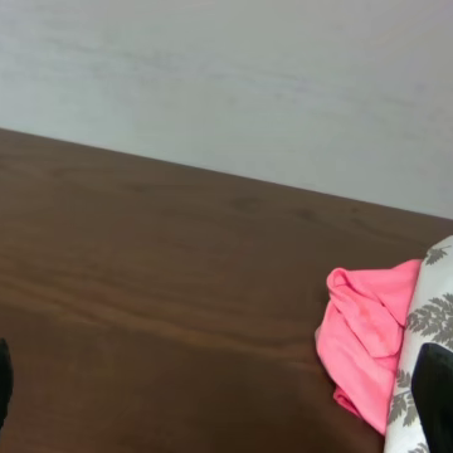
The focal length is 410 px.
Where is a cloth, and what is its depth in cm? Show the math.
Pixel: (359, 334)
Edges: (320, 329), (399, 346)
Apparent span = √((399 - 320)² + (346 - 329)²) = 81 px
Real span ≈ 6.0 cm
Distance = focal length × real span / apparent span = 410 × 6.0 / 81 = 30.4 cm
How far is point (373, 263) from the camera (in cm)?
47.4
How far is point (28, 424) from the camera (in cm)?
24.8
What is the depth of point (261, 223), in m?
0.508
